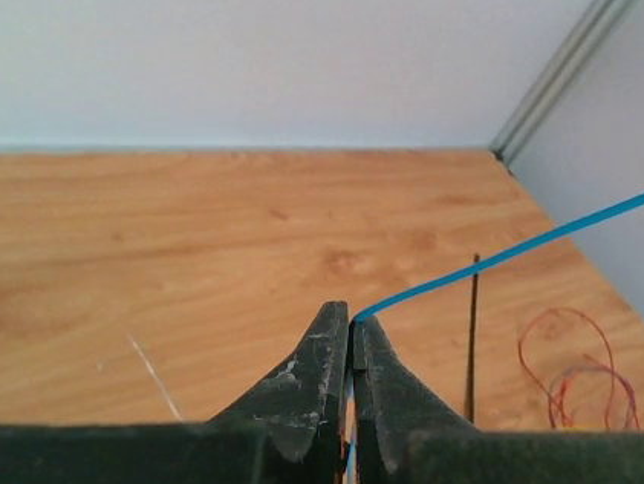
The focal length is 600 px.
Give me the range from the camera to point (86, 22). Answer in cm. approx. 45.8 centimetres
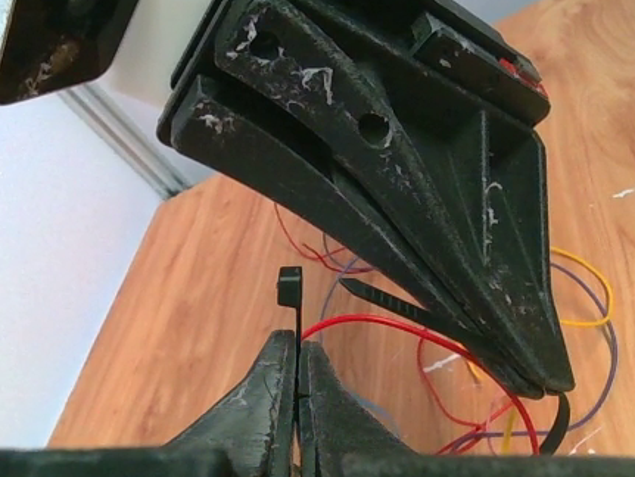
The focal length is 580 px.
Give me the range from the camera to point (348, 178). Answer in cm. approx. 15.8 centimetres
